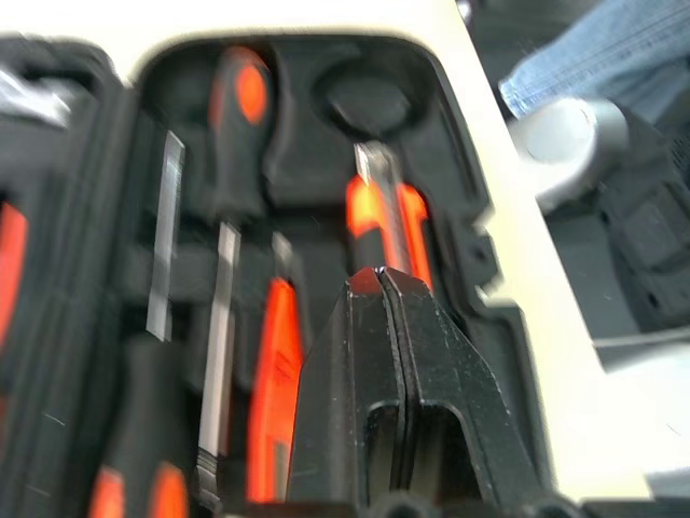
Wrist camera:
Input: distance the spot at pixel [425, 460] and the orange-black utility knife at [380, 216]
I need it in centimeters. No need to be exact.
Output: They're about 10 centimeters apart.
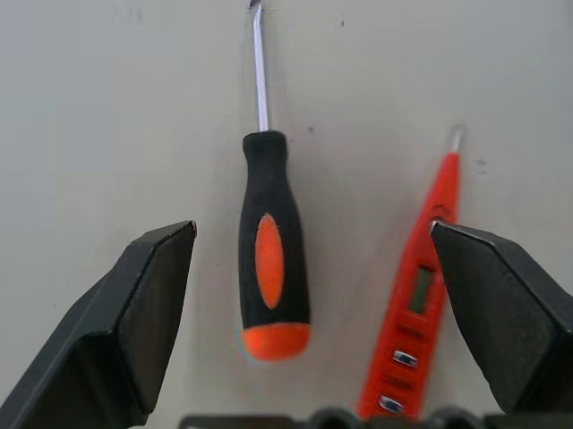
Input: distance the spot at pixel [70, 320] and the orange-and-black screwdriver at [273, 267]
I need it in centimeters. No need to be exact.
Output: They're about 7 centimeters apart.
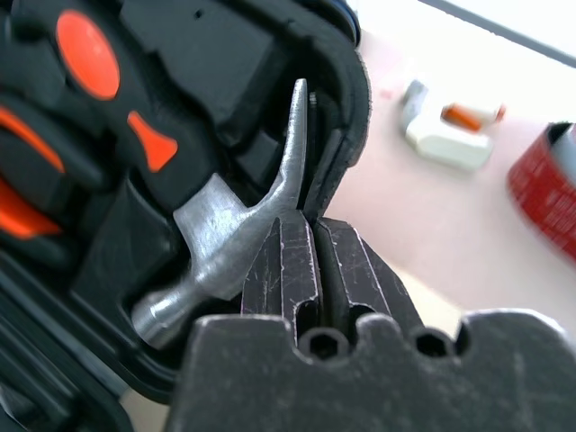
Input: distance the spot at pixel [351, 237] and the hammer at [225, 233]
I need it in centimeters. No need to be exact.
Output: They're about 3 centimeters apart.
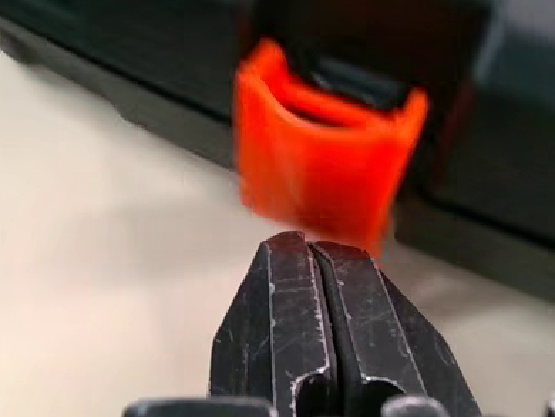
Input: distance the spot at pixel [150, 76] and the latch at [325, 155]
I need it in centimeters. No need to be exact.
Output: They're about 5 centimeters apart.
